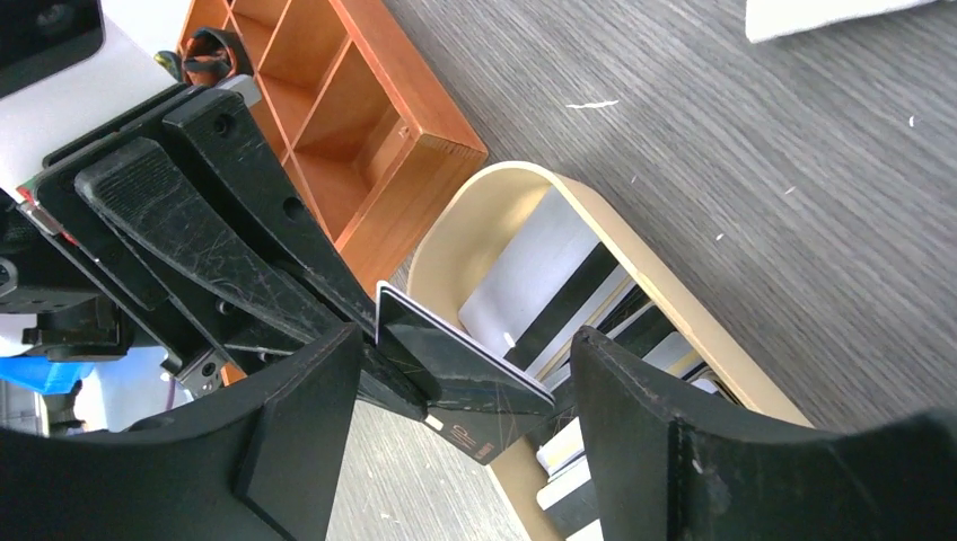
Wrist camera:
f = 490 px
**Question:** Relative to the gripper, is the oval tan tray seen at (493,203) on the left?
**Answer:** No.

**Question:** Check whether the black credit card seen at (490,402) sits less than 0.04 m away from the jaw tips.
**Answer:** Yes.

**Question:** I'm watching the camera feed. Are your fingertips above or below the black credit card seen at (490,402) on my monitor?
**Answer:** Above.

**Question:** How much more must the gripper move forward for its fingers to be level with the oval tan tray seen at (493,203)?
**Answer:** 8.5 cm.

